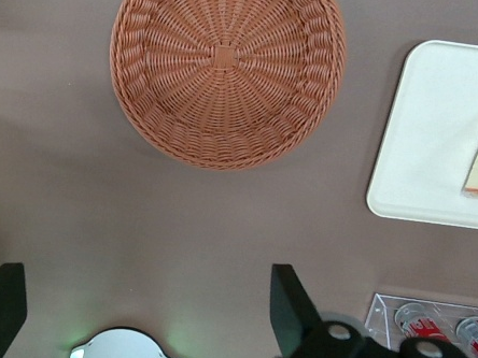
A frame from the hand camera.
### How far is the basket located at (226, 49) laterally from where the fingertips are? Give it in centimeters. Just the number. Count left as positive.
-7.3

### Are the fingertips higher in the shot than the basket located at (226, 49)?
No.

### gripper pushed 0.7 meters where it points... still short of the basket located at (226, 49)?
No.

